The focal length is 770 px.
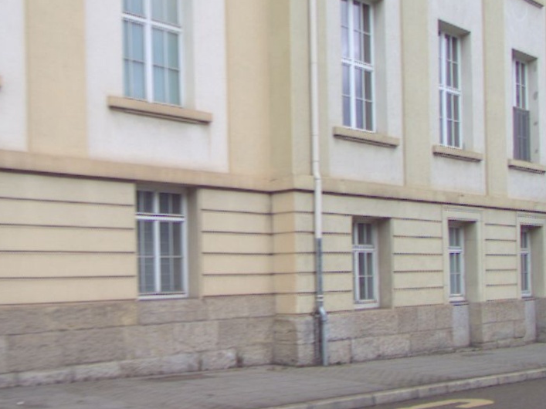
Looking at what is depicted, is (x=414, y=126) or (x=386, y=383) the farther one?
(x=414, y=126)

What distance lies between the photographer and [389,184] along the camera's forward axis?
1762 centimetres

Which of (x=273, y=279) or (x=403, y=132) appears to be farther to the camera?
(x=403, y=132)

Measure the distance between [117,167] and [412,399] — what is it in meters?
5.78

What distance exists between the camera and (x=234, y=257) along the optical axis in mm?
14640

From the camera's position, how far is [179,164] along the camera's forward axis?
13.6 metres

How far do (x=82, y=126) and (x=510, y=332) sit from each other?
14.1 metres

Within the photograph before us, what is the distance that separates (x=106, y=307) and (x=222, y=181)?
3.55 meters

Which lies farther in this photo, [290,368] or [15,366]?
[290,368]

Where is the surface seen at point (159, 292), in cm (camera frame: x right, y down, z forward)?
(-201, 151, 1356)

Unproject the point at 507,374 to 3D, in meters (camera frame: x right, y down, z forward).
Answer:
(4.18, 3.00, 14.68)

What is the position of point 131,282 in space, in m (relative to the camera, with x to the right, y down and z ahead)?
(-2.36, 1.24, 12.66)

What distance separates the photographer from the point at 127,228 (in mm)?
12702

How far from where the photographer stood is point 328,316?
15477 millimetres

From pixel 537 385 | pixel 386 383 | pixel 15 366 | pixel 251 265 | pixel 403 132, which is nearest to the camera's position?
pixel 15 366

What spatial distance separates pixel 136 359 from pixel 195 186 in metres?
3.40

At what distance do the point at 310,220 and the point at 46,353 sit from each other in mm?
6310

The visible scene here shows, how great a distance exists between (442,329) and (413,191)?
3.28 m

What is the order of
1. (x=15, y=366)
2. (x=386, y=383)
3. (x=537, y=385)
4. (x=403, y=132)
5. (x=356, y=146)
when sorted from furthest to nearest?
1. (x=403, y=132)
2. (x=356, y=146)
3. (x=537, y=385)
4. (x=386, y=383)
5. (x=15, y=366)

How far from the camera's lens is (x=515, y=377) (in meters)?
14.7

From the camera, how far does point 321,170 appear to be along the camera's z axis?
15.7 meters

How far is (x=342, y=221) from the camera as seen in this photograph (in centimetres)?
1637

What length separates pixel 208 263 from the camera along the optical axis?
1408cm
